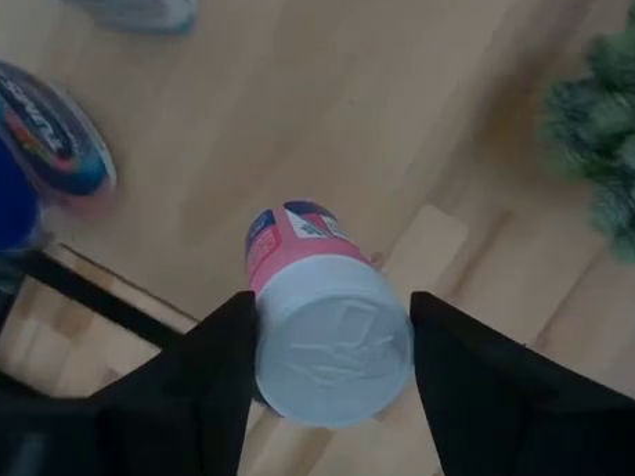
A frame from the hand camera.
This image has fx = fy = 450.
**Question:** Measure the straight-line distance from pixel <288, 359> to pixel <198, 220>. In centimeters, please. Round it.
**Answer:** 12 centimeters

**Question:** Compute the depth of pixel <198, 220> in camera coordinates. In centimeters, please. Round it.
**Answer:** Looks like 20 centimeters.

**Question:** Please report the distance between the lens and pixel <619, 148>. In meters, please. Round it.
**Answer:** About 0.24 meters.

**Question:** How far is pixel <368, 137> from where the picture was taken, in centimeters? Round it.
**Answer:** 19 centimeters.

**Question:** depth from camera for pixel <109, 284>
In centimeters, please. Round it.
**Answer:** That's 20 centimeters.

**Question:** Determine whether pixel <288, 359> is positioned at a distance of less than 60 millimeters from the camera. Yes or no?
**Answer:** No

